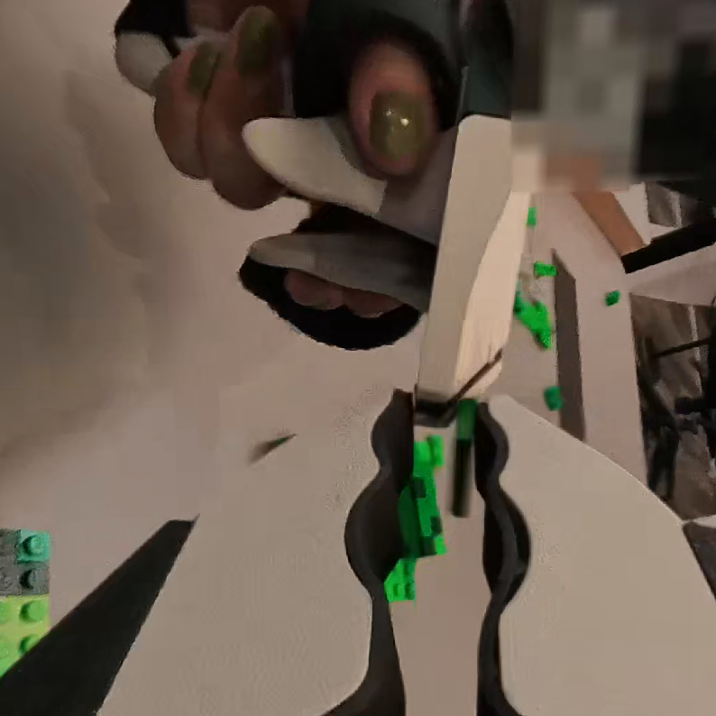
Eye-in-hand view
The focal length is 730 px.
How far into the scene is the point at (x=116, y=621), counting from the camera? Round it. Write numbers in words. Eight centimetres.
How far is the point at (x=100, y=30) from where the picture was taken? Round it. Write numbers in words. Twenty-eight centimetres.
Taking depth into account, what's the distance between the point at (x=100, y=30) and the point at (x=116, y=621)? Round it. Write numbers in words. Twenty-five centimetres.
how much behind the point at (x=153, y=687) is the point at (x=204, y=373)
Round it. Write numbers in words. Nineteen centimetres.
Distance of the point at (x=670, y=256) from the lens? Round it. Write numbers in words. Two hundred forty-two centimetres.
